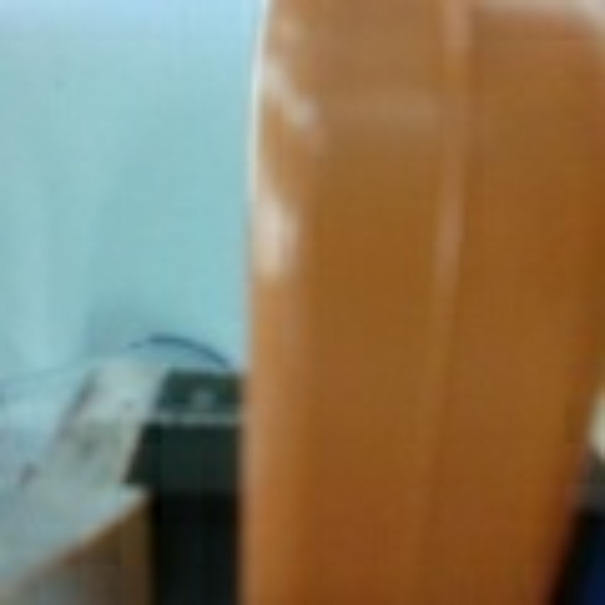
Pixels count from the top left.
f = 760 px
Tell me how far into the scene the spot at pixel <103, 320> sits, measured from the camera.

0.301 m

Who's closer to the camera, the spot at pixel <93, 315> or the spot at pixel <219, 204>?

the spot at pixel <219, 204>

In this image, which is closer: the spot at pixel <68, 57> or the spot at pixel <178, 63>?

the spot at pixel <178, 63>

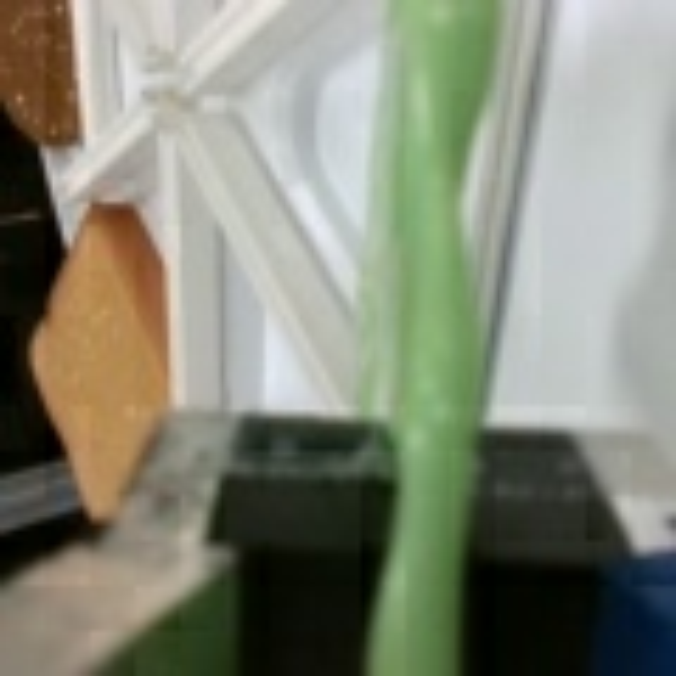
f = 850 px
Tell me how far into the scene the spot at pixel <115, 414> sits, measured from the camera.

0.258 m

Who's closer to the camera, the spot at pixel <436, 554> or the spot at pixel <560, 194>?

the spot at pixel <436, 554>

